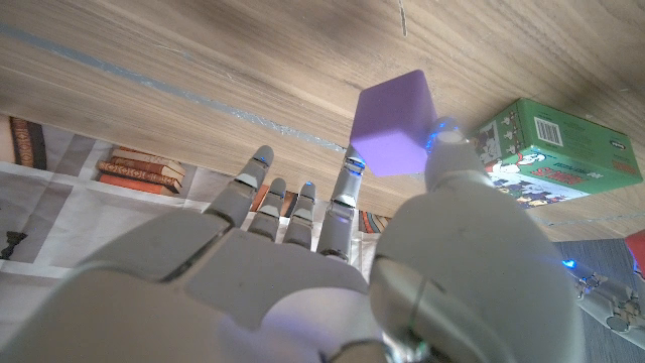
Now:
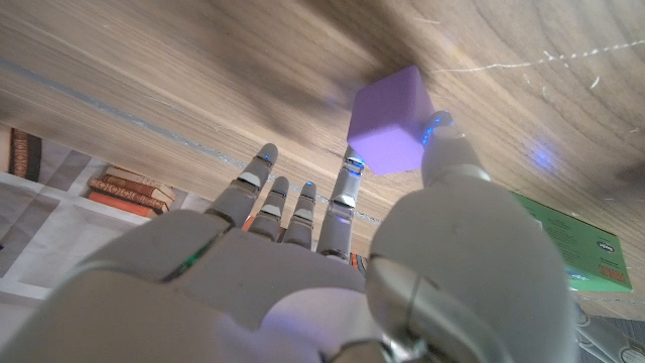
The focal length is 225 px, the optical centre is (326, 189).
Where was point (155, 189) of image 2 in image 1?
[164, 166]
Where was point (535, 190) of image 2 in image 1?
[552, 92]
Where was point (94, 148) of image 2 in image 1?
[98, 127]
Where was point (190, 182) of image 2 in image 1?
[201, 152]
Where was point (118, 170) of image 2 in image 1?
[124, 151]
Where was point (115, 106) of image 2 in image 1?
[122, 65]
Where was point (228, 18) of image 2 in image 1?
out of view
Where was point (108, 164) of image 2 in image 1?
[113, 146]
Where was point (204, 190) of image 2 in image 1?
[214, 160]
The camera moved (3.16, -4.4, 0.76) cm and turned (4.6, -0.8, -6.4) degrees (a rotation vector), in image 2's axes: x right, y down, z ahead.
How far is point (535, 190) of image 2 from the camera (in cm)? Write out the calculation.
Match in image 1: (552, 92)
Lens distortion: small, but non-square pixels can throw off triangulation
Depth by eye ≈ 21.1 cm
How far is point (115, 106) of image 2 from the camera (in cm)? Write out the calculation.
Match in image 1: (122, 65)
Lens distortion: small, but non-square pixels can throw off triangulation
Depth by eye ≈ 25.9 cm
